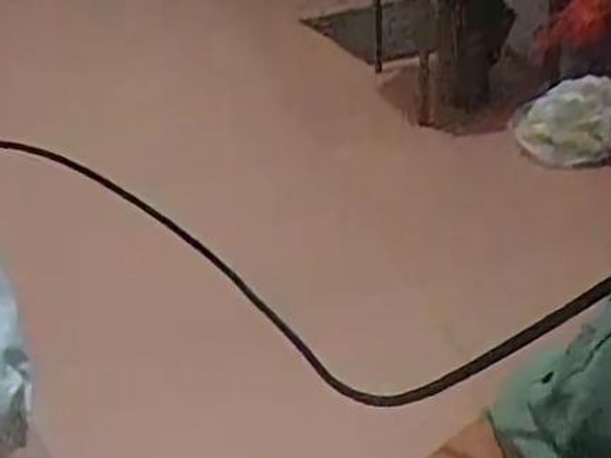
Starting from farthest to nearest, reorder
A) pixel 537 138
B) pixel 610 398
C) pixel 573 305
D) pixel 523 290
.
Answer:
1. pixel 523 290
2. pixel 537 138
3. pixel 573 305
4. pixel 610 398

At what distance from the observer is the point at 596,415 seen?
276mm

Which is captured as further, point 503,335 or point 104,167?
point 503,335

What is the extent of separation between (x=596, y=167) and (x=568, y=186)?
2.80 inches

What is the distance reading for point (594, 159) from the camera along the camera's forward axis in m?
1.71

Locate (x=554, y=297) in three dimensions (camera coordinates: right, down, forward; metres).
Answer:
(0.596, 0.164, 1.898)

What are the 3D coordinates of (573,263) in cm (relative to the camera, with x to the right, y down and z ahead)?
(61.0, 7.8, 179.6)

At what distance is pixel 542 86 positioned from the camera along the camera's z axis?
5.891ft

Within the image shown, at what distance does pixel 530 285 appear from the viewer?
1.87m

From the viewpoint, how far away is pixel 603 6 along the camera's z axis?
1.71 metres

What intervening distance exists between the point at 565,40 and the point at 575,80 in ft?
0.30

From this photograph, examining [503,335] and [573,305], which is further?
[503,335]

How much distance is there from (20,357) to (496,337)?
1.72 metres

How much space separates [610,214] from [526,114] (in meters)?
0.30

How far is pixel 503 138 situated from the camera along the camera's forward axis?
173.8 centimetres

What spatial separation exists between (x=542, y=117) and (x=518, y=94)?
7.4 centimetres

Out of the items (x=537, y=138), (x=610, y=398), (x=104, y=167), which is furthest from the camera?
(x=537, y=138)

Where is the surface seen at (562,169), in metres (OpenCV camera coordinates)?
(0.554, -0.129, 1.703)

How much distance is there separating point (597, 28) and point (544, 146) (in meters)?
0.31

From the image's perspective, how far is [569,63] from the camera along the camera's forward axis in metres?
1.73

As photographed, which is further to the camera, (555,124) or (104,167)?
(555,124)

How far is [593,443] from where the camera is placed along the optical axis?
0.28m

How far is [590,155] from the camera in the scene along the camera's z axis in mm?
1705
